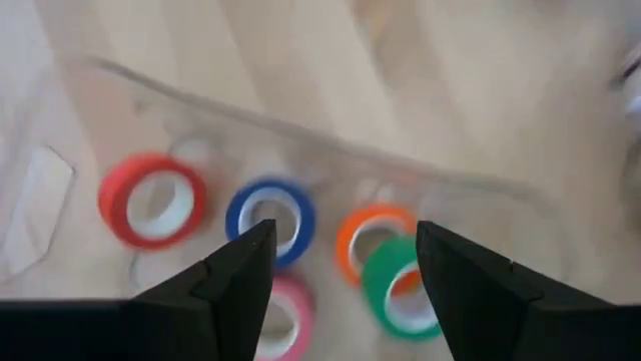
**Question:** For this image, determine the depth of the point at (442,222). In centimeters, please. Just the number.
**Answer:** 23.7

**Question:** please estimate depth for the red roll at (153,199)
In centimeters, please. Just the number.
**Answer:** 25.0

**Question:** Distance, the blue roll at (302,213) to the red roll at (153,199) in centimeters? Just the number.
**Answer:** 12.3

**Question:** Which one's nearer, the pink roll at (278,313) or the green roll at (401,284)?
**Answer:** green roll

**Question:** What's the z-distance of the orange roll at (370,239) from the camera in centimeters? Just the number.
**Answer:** 22.2

